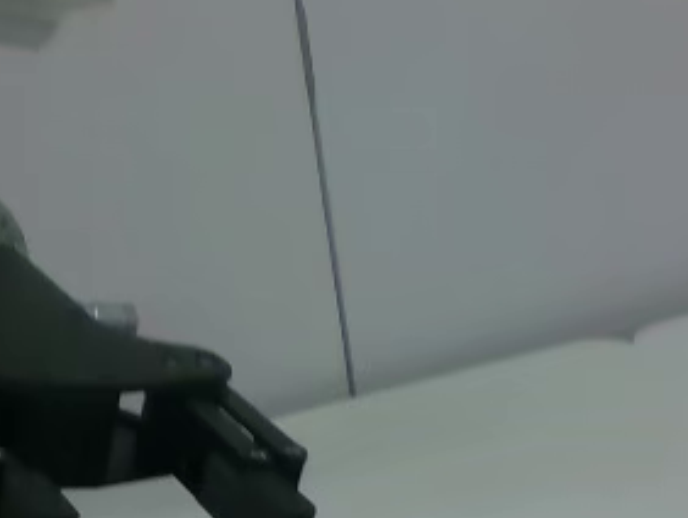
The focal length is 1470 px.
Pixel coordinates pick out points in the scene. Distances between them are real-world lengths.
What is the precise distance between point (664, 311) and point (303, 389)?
0.243m

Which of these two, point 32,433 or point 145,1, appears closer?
point 32,433

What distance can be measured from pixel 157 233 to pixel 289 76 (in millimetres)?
118

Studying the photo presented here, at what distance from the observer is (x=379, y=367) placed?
0.934m

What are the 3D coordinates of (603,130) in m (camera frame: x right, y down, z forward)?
(0.158, -0.077, 0.926)

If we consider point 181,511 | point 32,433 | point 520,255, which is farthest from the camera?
point 520,255

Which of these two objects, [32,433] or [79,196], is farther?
[79,196]

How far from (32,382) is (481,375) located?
0.589m

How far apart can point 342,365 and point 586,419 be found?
0.170 m

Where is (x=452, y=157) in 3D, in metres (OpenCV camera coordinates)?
(0.065, -0.061, 0.904)

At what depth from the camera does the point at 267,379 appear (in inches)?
36.02

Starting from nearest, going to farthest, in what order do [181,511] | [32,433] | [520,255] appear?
[32,433], [181,511], [520,255]

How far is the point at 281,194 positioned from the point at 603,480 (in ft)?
0.853

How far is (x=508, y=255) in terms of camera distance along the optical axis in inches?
36.82

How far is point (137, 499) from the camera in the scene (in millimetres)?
806

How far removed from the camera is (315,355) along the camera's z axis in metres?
0.919

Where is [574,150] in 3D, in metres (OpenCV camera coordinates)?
(0.140, -0.066, 0.925)

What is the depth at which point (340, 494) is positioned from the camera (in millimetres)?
779

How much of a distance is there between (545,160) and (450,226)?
70 mm

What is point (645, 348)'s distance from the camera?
2.992 feet

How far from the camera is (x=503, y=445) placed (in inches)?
31.76

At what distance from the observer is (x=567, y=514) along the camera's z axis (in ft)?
2.363
